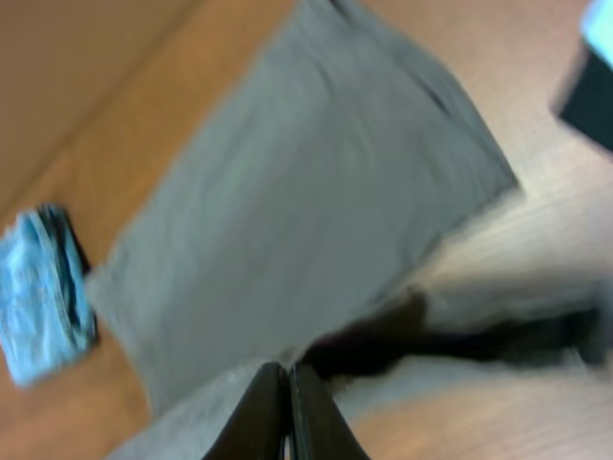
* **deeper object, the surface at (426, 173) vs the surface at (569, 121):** surface at (426, 173)
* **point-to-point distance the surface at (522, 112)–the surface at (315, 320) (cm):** 25.8
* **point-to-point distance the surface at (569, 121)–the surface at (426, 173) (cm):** 10.9
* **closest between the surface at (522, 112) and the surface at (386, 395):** surface at (522, 112)
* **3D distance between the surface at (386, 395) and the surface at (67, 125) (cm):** 59.7
